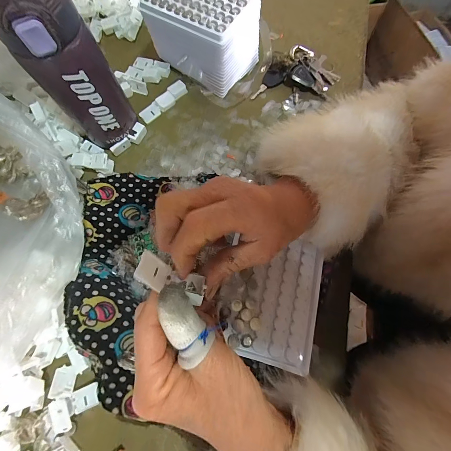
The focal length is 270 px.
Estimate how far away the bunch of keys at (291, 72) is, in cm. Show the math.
Opposite edges: (262, 76), (339, 77)
Real size ≈ 11.3 cm
Apparent size = √((339 − 262)² + (77 − 76)²) = 77 px
Depth = focal length × real size ÷ apparent size = 270 × 11.3 ÷ 77 = 39.6 cm
